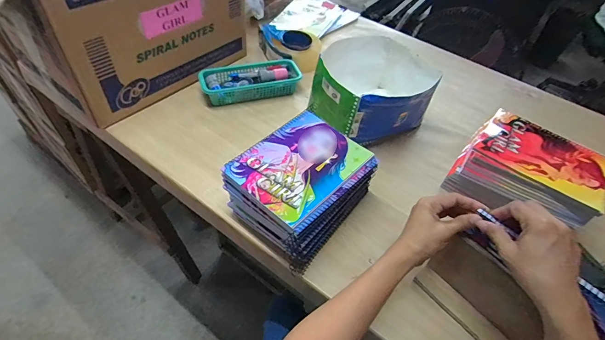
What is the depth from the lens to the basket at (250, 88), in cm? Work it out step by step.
Edge pixels: (201, 88), (302, 75)
Physical span across the view ≈ 23.7 cm
Apparent span = sqrt((302 - 201)^2 + (88 - 75)^2) = 102 px
Focal length ≈ 340 px
Depth = focal length * physical span / apparent span = 340 * 23.7 / 102 = 79.0 cm
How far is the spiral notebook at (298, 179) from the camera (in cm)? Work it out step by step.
Edge pixels: (221, 170), (376, 162)
Physical span across the view ≈ 23.8 cm
Apparent span = sqrt((376 - 221)^2 + (170 - 162)^2) = 155 px
Depth = focal length * physical span / apparent span = 340 * 23.8 / 155 = 52.2 cm
